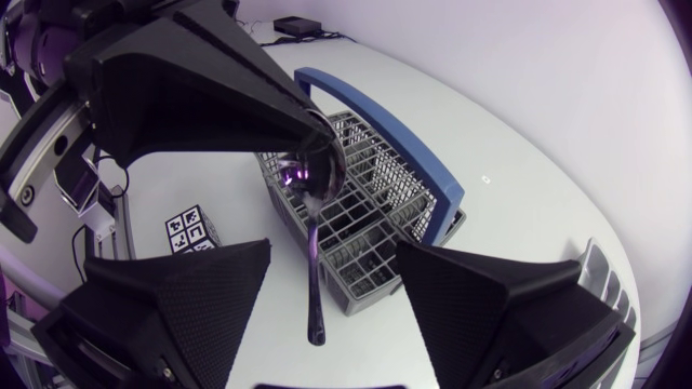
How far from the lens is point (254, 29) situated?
105.9 centimetres

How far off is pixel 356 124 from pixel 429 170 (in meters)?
0.189

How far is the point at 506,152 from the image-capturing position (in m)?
0.474

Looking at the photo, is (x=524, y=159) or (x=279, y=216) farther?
(x=524, y=159)

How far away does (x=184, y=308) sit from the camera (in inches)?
1.77

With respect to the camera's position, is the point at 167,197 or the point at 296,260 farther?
the point at 167,197

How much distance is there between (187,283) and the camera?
0.049 m

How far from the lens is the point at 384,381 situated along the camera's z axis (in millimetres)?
218

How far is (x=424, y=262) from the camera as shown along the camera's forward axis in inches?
3.26

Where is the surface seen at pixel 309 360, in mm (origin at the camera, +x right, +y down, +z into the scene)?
(-32, 214, 238)

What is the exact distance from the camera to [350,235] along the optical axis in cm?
23.0

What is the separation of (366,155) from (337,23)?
0.888m

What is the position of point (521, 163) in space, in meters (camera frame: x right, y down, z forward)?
(0.433, -0.043, 0.455)

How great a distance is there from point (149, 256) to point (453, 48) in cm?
87.2

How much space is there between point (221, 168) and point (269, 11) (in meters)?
1.362

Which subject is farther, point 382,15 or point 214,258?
point 382,15

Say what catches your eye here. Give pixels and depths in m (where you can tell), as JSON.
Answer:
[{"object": "metal spoon", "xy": [315, 270]}, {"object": "blue handle", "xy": [378, 123], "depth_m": 0.169}]

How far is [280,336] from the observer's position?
0.256 metres
